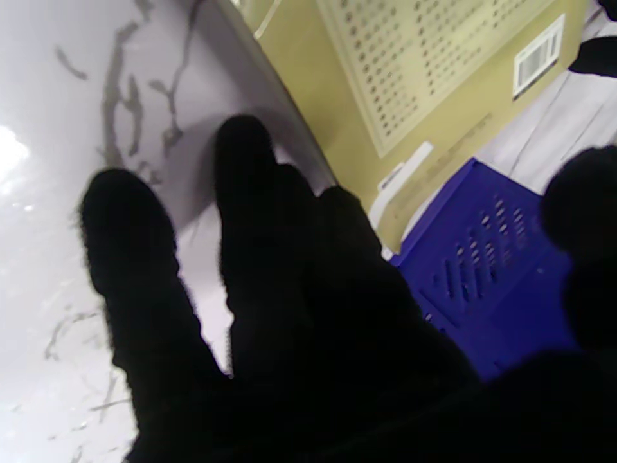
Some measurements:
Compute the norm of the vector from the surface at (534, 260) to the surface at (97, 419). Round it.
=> Around 21 centimetres.
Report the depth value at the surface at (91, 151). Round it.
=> Around 9 centimetres.
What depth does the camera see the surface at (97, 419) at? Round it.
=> Around 15 centimetres.
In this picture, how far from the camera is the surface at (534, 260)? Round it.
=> Around 17 centimetres.
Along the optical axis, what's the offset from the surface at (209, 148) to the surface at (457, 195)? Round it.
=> Around 9 centimetres.
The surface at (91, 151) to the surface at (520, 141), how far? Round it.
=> Around 25 centimetres.
